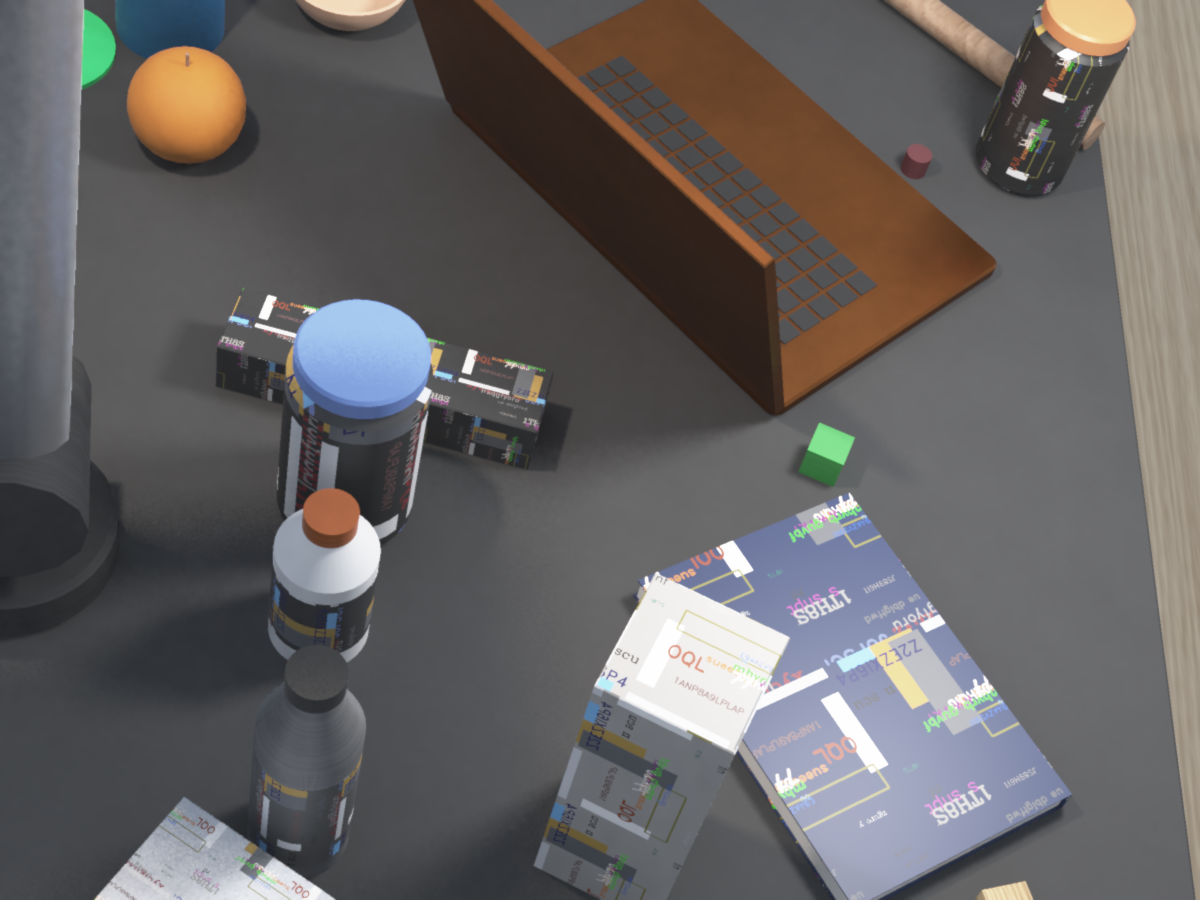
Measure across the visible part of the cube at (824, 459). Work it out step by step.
Physical size ~ 3.4 cm
Edges: (816, 479), (836, 430)
Size in the image = sqrt((836 - 816)**2 + (479 - 430)**2) = 53 px
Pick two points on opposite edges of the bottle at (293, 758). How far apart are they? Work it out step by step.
Physical size ~ 5.2 cm
Edges: (253, 752), (359, 768)
Size in the image = sqrt((359 - 253)**2 + (768 - 752)**2) = 107 px
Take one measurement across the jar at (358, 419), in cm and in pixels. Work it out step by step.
Physical size ~ 7.9 cm
Edges: (283, 407), (424, 430)
Size in the image = sqrt((424 - 283)**2 + (430 - 407)**2) = 143 px
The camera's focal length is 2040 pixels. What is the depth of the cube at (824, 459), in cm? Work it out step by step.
Distance from the camera = focal length * physical size / size in the image = 2040 * 3.4 / 53 = 130.9 cm
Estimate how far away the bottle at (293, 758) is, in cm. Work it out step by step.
Distance from the camera = focal length * physical size / size in the image = 2040 * 5.2 / 107 = 99.1 cm
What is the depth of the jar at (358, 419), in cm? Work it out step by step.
Distance from the camera = focal length * physical size / size in the image = 2040 * 7.9 / 143 = 112.7 cm
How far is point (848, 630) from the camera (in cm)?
121.4
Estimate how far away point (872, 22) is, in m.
1.57
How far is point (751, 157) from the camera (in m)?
1.45
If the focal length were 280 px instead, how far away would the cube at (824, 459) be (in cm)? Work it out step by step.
Distance from the camera = focal length * physical size / size in the image = 280 * 3.4 / 53 = 18.0 cm
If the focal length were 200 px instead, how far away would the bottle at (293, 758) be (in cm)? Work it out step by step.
Distance from the camera = focal length * physical size / size in the image = 200 * 5.2 / 107 = 9.7 cm
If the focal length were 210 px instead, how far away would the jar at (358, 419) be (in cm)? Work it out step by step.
Distance from the camera = focal length * physical size / size in the image = 210 * 7.9 / 143 = 11.6 cm
